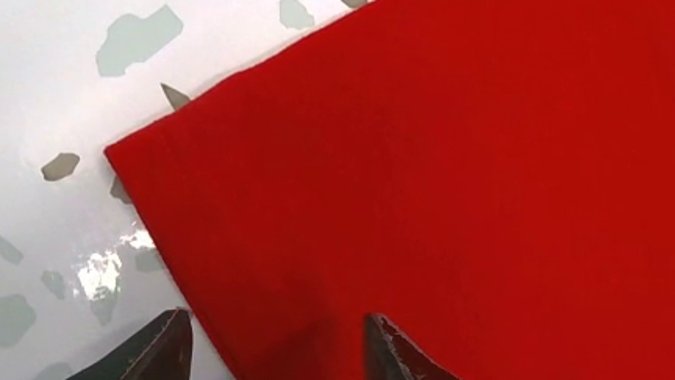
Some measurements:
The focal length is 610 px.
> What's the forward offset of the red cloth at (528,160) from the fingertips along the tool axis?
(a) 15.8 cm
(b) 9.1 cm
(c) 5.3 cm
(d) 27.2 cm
c
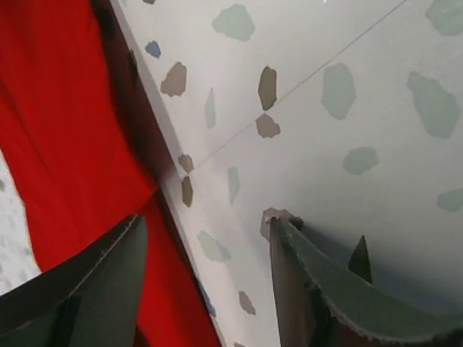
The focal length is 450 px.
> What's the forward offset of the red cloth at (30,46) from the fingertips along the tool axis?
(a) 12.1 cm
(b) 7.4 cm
a
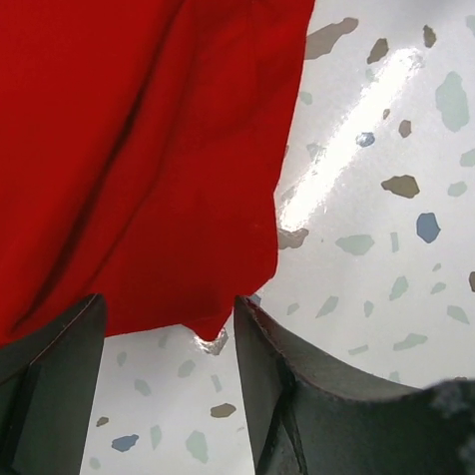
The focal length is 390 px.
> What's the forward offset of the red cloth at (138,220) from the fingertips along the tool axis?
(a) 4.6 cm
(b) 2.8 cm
a
